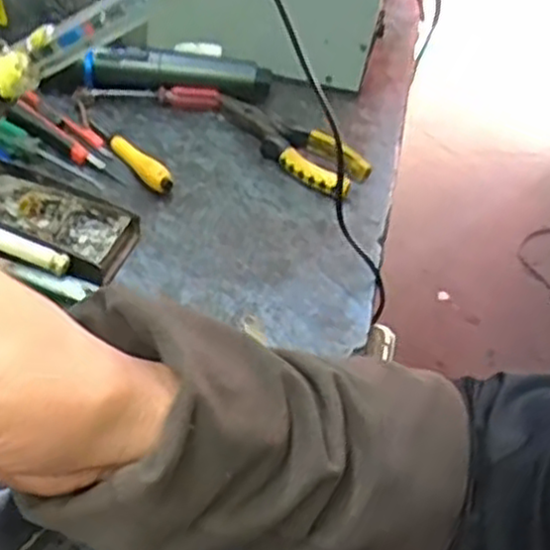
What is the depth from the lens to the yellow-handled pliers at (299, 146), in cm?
64.6
